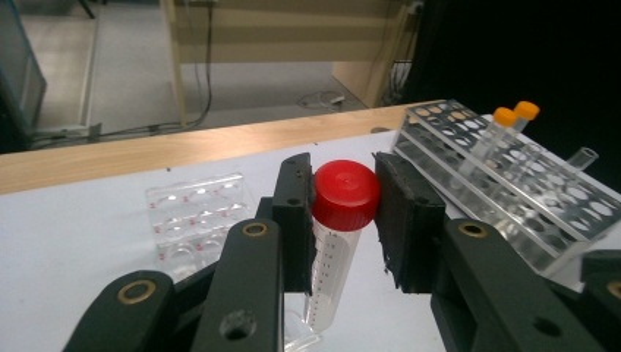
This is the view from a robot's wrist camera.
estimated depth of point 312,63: 256 cm
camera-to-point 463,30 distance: 132 cm
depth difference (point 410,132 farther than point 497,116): 11 cm
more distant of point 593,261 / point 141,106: point 141,106
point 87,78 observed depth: 187 cm
